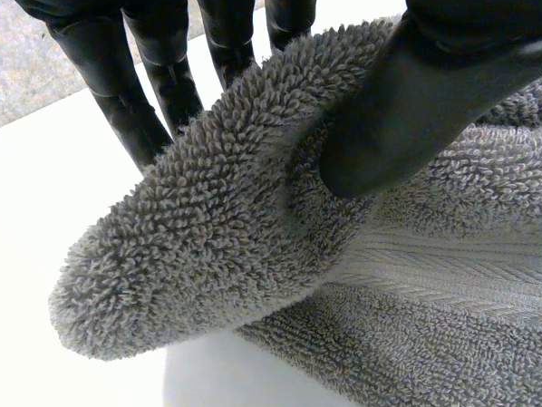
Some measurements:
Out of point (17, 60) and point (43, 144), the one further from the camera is point (17, 60).
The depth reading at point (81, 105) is 59 centimetres.
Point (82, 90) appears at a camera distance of 64 centimetres.
